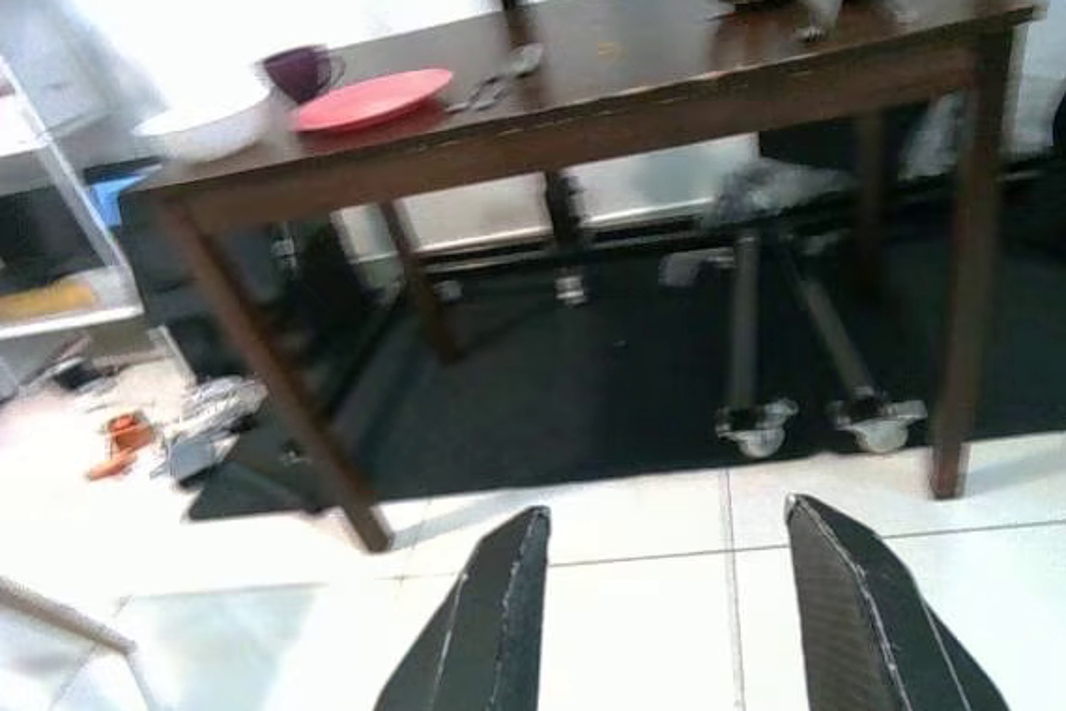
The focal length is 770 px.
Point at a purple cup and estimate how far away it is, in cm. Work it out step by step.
Position in the image: (309, 70)
Endpoints: (277, 86), (328, 52)
Apparent size = √((328 − 277)² + (86 − 52)²) = 61 px
Physical size ≈ 8.3 cm
Depth = focal length × physical size / apparent size = 770 × 8.3 / 61 = 104.8 cm
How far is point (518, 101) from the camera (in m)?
0.81
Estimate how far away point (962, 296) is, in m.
0.89
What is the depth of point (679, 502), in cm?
118.3
